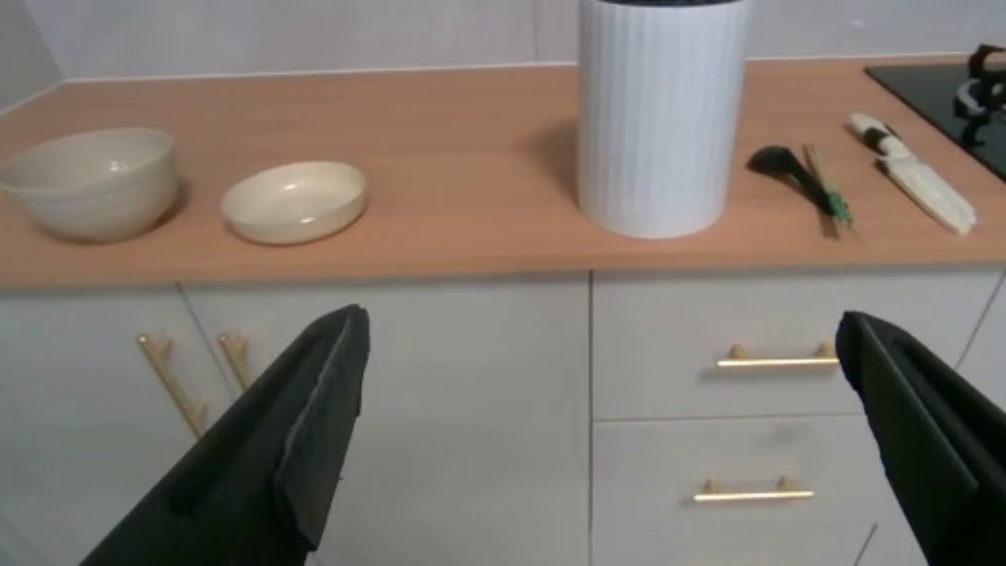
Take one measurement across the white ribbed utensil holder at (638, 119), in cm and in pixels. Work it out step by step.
Physical size ≈ 13.1 cm
Edges: (580, 119), (737, 119)
Apparent size = 737 - 580 = 157 px
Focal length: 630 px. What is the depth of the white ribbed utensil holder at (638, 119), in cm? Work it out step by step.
Depth = focal length * physical size / apparent size = 630 * 13.1 / 157 = 52.6 cm
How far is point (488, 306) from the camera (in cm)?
59.3
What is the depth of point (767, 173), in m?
0.653
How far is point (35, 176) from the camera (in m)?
0.594
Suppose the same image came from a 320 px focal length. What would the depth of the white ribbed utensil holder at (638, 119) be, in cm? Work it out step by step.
Depth = focal length * physical size / apparent size = 320 * 13.1 / 157 = 26.7 cm
